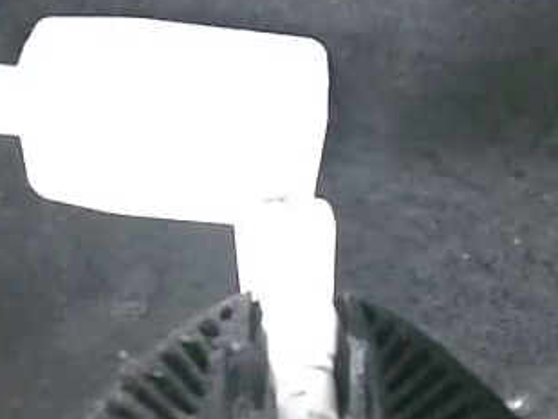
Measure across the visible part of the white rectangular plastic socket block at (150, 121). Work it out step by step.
True size ~ 3.3 cm
Edge pixels: (140, 216), (161, 22)
Size in pixels = sqrt((161 - 140)**2 + (216 - 22)**2) = 195 px
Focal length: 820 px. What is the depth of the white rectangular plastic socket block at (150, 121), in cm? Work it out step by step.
Depth = focal length * true size / size in pixels = 820 * 3.3 / 195 = 13.9 cm
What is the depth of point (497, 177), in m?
0.158
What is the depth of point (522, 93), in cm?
14.6
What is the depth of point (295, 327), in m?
0.126
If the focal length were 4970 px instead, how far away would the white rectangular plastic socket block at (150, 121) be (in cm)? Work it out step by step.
Depth = focal length * true size / size in pixels = 4970 * 3.3 / 195 = 84.1 cm
